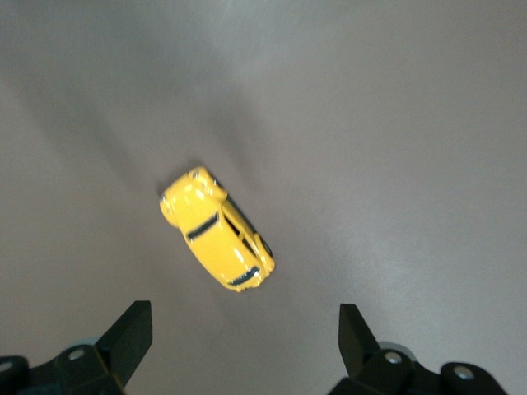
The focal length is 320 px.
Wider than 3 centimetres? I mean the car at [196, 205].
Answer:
yes
